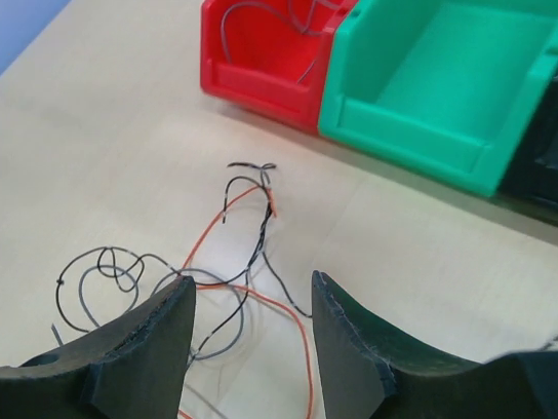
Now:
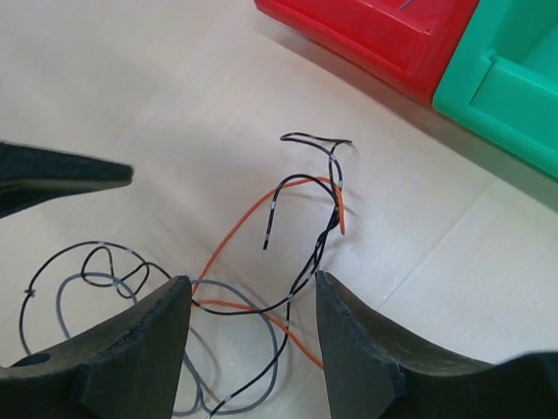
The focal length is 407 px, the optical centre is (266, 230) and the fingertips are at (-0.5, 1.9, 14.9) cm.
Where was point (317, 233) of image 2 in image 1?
[260, 223]
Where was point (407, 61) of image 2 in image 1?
[299, 108]
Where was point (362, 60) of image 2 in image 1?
[274, 112]
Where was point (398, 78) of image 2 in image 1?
[297, 120]
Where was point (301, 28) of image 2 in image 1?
[234, 100]
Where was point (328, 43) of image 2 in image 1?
[253, 107]
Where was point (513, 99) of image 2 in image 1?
[360, 118]
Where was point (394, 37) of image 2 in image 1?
[289, 96]
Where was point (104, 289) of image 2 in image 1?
[113, 278]
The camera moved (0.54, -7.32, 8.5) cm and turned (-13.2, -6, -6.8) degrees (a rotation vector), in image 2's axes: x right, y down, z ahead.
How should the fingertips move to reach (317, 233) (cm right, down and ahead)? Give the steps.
Same point in image 1: (260, 223)
Lens distortion: small
Without the rotation = (260, 223) rotated by (13.2, 6, 6.8) degrees = (310, 129)
Shift in y = 129 - 233 = -104 px
Pixels from centre = 129 - 230 = -101 px
Depth = (focal length * move down - pixels from centre * move ahead) / shift = (407 * (-7.32) - (-101) * 8.5) / (-104) = (-2979.24 - (-858.5)) / (-104) = -2120.74 / (-104) = 20.4 cm
Right of the camera = (x - centre x) * depth / focal length = (317 - 266) * 20.4 / 407 = 2.6 cm
Down from the camera = (y - centre y) * depth / focal length = (233 - 230) * 20.4 / 407 = 0.2 cm
Offset = (right, down, depth) - fingertips = (2.6, 0.2, 20.4) - (-0.5, 1.9, 14.9) = (3.1, -1.7, 5.5) cm
Would the fingertips close on that exact spot? no
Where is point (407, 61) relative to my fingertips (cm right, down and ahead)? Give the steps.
Same point in image 1: (299, 108)
Lens distortion: small
Without the rotation = (299, 108) rotated by (13.2, 6, 6.8) degrees = (370, 1)
Shift in y = 1 - 61 = -60 px
Pixels from centre = 1 - 230 = -229 px
Depth = (focal length * move down - pixels from centre * move ahead) / shift = (407 * (-7.32) - (-229) * 8.5) / (-60) = (-2979.24 - (-1946.5)) / (-60) = -1032.74 / (-60) = 17.2 cm
Right of the camera = (x - centre x) * depth / focal length = (407 - 266) * 17.2 / 407 = 6.0 cm
Down from the camera = (y - centre y) * depth / focal length = (61 - 230) * 17.2 / 407 = -7.1 cm
Offset = (right, down, depth) - fingertips = (6.0, -7.1, 17.2) - (-0.5, 1.9, 14.9) = (6.5, -9.0, 2.3) cm
Would the fingertips close on that exact spot? no
